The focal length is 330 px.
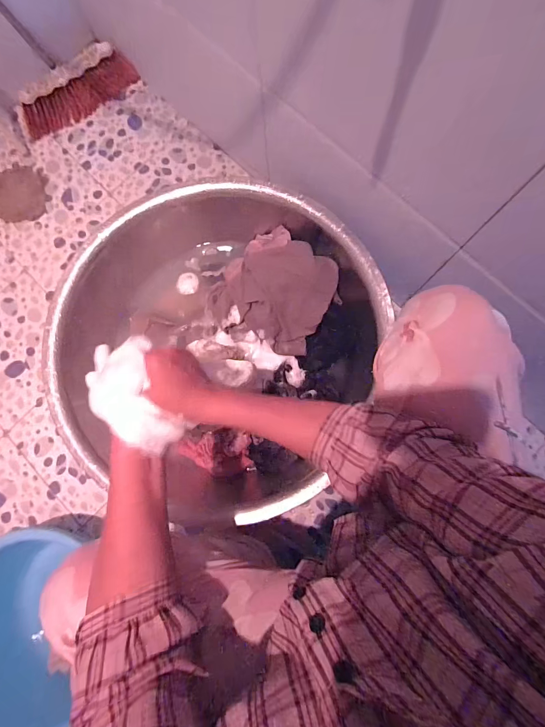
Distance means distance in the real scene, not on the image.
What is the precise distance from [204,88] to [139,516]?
1.147 meters

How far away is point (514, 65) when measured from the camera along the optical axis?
1.089 feet

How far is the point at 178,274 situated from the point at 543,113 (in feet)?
2.194

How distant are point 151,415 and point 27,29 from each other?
44.86 inches

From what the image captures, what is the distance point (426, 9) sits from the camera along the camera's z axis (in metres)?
0.329

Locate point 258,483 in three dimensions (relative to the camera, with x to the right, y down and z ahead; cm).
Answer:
(-3.1, 25.8, 71.7)

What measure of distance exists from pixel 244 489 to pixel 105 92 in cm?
115.4

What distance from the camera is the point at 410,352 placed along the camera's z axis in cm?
37.2

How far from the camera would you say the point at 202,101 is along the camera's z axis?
0.998 meters

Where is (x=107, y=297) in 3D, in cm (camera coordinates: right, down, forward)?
(-35.7, -14.4, 72.6)

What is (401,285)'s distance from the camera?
68.7 centimetres

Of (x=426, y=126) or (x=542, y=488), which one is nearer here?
(x=542, y=488)

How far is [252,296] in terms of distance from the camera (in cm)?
70.1

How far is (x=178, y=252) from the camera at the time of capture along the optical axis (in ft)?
2.538

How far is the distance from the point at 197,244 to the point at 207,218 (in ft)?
0.203

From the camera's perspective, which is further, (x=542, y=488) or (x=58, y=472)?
(x=58, y=472)

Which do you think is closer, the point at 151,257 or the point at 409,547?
the point at 409,547

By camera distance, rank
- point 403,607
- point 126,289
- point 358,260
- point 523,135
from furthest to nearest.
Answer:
point 126,289, point 358,260, point 523,135, point 403,607

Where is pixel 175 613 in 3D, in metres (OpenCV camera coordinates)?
(-0.095, 0.247, 0.331)

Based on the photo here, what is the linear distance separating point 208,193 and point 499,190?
52.1 cm

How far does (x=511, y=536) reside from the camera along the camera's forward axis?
21.3cm

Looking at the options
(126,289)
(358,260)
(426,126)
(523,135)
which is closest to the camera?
(523,135)

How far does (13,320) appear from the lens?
88.5 cm
